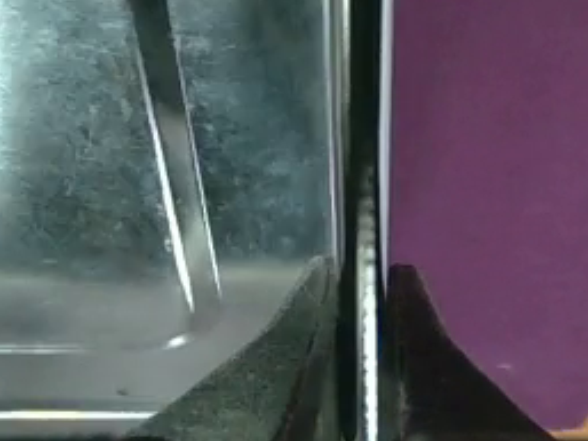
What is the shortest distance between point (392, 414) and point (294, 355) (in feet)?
0.065

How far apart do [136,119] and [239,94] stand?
0.020 m

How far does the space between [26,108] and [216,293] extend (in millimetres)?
58

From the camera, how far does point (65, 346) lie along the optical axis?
8.04 inches

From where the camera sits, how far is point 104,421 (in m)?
0.206

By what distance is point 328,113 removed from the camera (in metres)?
0.163

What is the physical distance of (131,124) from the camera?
0.553 feet

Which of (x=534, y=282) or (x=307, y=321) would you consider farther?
(x=534, y=282)

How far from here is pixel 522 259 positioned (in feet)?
0.775

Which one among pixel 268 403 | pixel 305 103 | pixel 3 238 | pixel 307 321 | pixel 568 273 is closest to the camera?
pixel 268 403

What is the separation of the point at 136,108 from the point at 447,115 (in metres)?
0.070

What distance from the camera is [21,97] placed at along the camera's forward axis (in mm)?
164

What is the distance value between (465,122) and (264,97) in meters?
0.057

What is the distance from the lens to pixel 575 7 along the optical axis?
0.181 metres

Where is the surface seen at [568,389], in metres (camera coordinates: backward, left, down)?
(-0.286, -0.090, 0.056)

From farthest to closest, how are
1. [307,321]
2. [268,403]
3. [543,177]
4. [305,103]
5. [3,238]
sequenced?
[543,177] → [3,238] → [305,103] → [307,321] → [268,403]

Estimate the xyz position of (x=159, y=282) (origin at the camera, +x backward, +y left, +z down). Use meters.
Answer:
(-0.196, 0.028, 0.013)

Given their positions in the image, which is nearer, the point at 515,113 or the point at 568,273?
the point at 515,113

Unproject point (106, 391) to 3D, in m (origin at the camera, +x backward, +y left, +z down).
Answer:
(-0.206, 0.041, 0.038)

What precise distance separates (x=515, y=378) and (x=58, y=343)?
14.2cm

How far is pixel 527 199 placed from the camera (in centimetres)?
22.1

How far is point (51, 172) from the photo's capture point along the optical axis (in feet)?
0.576

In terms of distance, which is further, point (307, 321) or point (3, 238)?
point (3, 238)
